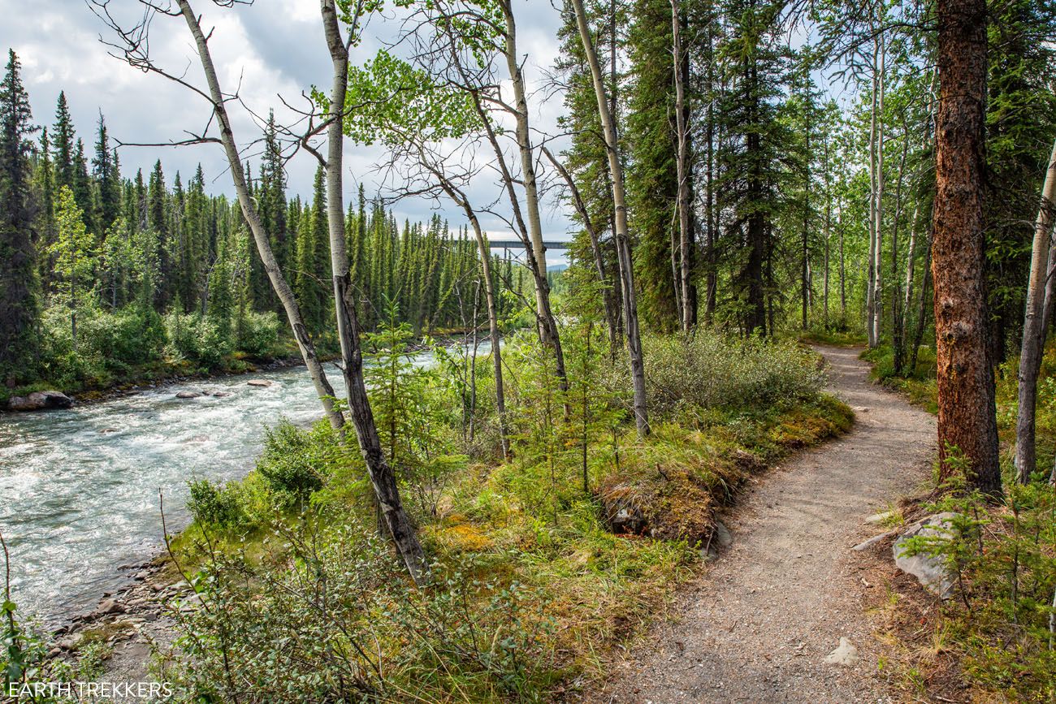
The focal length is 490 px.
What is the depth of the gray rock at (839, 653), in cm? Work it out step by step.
Edge pixels: (846, 638), (825, 663)
True size ≈ 21.9 cm
Size in pixels = √((846 - 825)² + (663 - 638)²) = 33 px
Distance = focal length × true size / size in pixels = 490 × 21.9 / 33 = 325.2 cm
